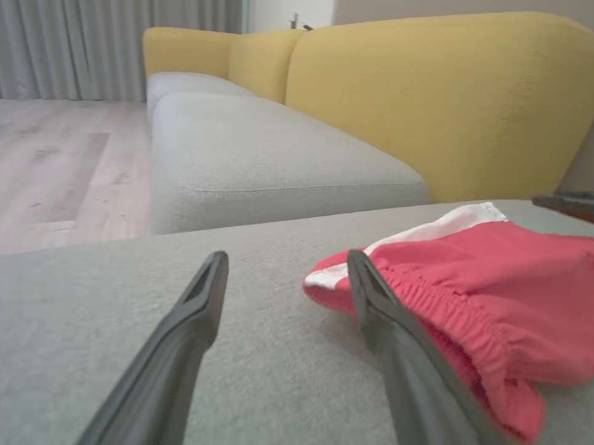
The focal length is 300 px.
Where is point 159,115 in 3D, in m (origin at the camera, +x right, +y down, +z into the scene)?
(-0.468, -0.363, 1.021)

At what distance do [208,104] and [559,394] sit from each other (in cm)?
107.2

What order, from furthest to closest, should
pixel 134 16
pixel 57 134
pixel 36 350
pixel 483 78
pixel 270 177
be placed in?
pixel 134 16
pixel 57 134
pixel 483 78
pixel 270 177
pixel 36 350

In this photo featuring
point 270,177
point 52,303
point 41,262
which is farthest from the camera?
point 270,177

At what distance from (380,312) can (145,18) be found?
3.616 meters

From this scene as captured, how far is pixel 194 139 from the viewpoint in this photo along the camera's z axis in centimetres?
65.4

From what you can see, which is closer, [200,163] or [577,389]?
[577,389]

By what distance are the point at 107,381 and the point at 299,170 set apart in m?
0.470

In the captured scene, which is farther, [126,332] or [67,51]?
[67,51]

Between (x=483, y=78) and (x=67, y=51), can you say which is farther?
(x=67, y=51)

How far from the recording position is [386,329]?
0.083 m

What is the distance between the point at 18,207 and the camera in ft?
3.246

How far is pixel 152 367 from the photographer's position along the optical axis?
0.199ft

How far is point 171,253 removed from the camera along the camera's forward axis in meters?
0.244

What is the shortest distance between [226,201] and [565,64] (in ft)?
2.185

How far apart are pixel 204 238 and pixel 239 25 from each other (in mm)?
3548

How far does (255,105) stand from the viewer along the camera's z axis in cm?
109.3

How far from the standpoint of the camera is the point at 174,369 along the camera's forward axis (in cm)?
6.3

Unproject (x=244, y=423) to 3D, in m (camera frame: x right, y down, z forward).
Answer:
(-0.023, 0.089, 0.127)

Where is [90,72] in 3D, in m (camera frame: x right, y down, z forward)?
(-1.939, -1.422, 2.774)

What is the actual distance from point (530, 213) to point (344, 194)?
11.33 inches

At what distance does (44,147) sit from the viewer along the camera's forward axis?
1.550 m

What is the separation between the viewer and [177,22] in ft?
9.482
